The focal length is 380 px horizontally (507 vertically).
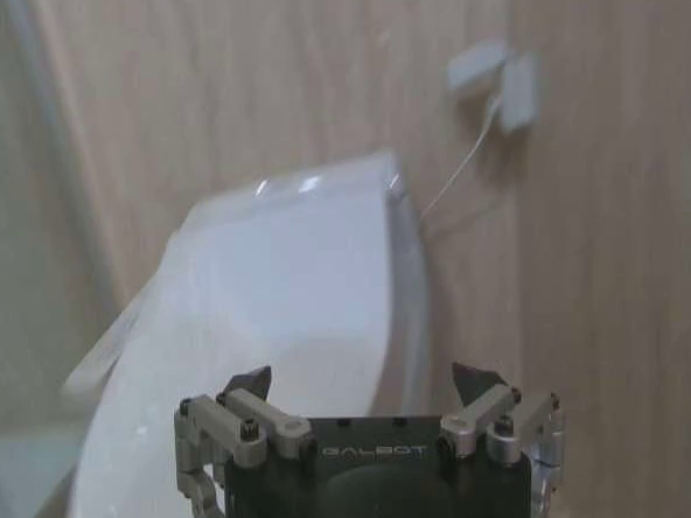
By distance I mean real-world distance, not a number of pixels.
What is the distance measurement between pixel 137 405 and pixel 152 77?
0.705 m

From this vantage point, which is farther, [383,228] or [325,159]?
[325,159]

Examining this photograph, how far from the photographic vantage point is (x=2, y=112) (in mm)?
843

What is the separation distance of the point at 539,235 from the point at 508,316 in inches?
6.50

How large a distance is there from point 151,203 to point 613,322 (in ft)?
3.379

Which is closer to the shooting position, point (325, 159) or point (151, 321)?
point (151, 321)

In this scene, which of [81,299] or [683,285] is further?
[81,299]

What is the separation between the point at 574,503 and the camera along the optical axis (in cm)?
74.6

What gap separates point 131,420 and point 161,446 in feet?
0.211

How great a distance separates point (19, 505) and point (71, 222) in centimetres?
50.0

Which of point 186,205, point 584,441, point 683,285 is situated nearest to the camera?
point 683,285

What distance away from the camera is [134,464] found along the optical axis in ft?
1.229

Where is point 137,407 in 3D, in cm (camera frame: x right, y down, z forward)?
(-23.8, 12.8, 42.8)

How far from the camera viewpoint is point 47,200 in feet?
3.027

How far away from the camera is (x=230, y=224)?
622mm

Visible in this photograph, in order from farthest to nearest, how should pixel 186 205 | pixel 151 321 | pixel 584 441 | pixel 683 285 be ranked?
pixel 186 205, pixel 584 441, pixel 151 321, pixel 683 285

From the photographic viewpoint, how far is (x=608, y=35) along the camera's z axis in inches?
20.28

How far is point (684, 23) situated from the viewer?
38.2 cm

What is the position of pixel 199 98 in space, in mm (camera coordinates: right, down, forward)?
(-356, -294, 914)

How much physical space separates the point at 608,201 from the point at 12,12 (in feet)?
4.173

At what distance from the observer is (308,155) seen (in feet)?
2.998

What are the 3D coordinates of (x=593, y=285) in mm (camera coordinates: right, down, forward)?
(439, 34, 650)

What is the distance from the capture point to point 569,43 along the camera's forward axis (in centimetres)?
63.4
